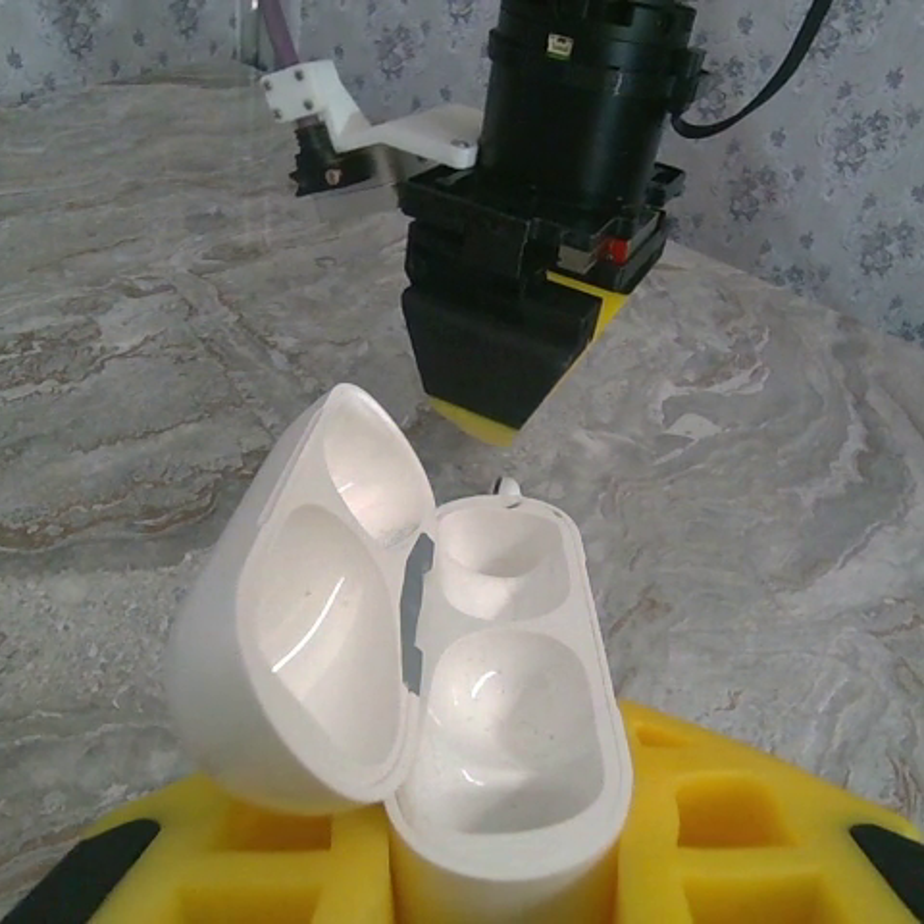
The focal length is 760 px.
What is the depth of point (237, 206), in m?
0.476
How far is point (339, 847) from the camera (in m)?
0.058
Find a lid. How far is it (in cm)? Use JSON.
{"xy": [291, 659], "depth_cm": 5.9}
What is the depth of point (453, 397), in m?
0.258
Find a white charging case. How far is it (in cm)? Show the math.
Position in the image: (347, 672)
Opposite edges: (217, 547), (628, 797)
Apparent size = √((628 - 217)² + (797 - 547)²) = 481 px
True size ≈ 3.9 cm
Depth = focal length × true size / apparent size = 760 × 3.9 / 481 = 6.2 cm
